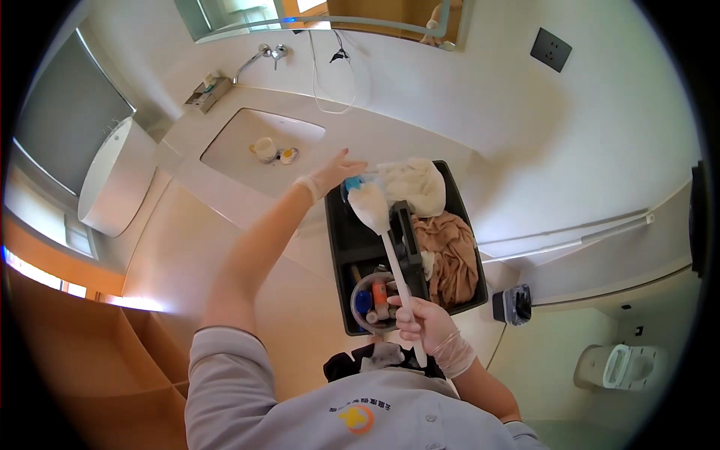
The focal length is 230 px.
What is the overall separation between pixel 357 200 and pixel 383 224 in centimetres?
7.1

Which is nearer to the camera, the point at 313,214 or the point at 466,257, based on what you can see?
the point at 466,257

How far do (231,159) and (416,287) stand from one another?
2.955ft

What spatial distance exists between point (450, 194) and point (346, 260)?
32.2 centimetres

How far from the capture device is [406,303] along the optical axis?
372mm

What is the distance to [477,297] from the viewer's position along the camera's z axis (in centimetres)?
48.2

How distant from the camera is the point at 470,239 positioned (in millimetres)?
489

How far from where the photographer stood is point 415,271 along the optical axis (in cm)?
50.9

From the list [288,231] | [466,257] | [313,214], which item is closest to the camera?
[288,231]

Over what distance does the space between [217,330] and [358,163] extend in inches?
15.48

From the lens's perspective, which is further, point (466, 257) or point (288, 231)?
point (466, 257)

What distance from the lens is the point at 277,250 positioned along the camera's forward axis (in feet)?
1.148

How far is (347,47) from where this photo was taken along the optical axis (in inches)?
22.12

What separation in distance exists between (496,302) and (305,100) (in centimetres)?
168.4

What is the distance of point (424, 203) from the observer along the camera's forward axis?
509 mm

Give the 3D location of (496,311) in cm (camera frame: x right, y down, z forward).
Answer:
(94.9, 62.0, 126.1)

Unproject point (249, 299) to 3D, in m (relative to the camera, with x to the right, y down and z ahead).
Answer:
(-0.155, 0.116, 0.295)

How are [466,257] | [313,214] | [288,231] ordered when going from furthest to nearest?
[313,214]
[466,257]
[288,231]

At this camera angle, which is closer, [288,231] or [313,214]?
[288,231]

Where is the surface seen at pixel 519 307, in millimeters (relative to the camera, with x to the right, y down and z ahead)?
(1097, 587, 1188)

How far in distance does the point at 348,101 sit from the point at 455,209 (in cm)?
54.3

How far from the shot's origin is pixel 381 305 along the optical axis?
0.462m

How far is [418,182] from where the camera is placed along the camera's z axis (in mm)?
512
